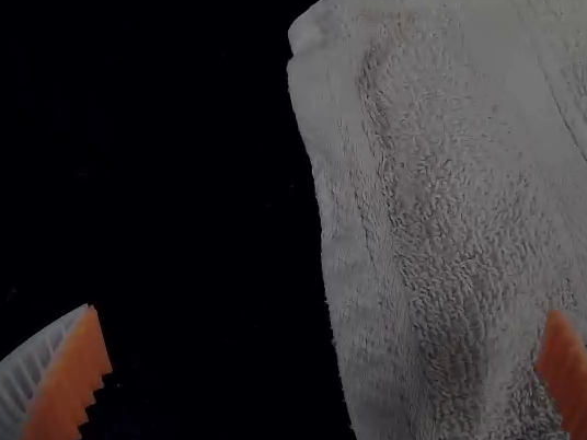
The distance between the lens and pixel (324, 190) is 15.4 cm.
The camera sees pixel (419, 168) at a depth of 15.1 cm.
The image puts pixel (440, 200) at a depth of 14.8 cm.
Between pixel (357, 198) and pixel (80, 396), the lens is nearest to pixel (80, 396).
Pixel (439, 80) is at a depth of 16.0 cm.
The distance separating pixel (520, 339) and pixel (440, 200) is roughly 4.0 cm.
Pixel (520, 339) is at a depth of 13.5 cm.
